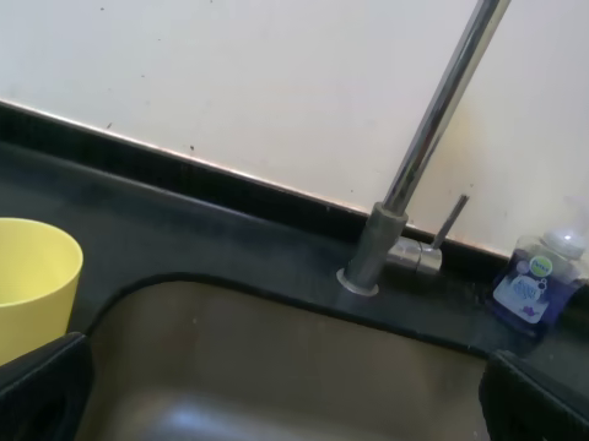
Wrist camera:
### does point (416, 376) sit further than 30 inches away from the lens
No

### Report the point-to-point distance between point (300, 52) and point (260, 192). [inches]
6.3

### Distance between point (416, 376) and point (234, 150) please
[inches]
12.3

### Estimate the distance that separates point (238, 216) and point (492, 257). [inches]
12.5

